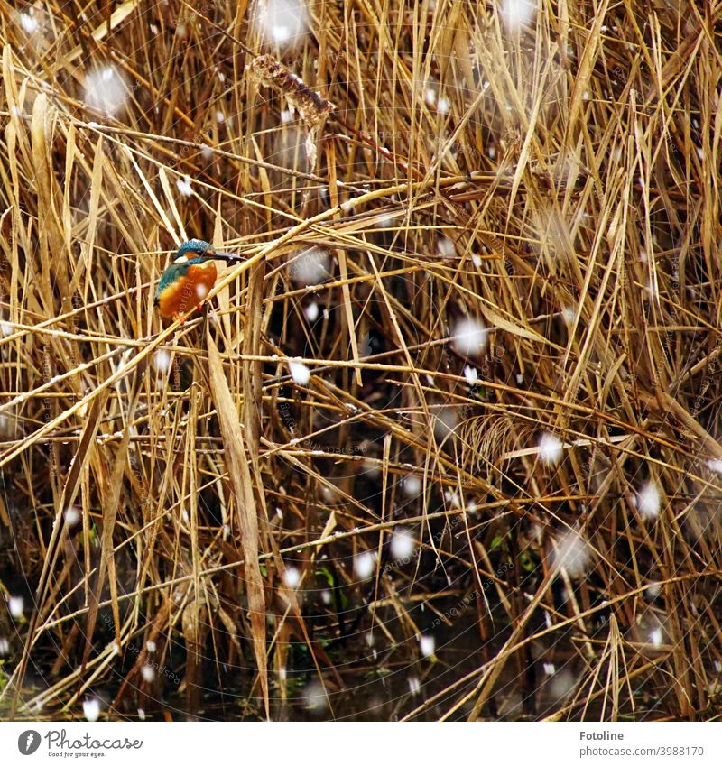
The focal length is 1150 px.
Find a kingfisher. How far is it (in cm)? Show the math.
Location: (189, 278)
Edge pixels: (160, 314), (214, 247)
Apparent size = √((214 - 160)² + (314 - 247)²) = 86 px
True size ≈ 10.3 cm
Depth = focal length × true size / apparent size = 1150 × 10.3 / 86 = 137.7 cm
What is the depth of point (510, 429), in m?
1.490
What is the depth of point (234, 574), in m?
1.521
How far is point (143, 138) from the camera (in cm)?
146.3
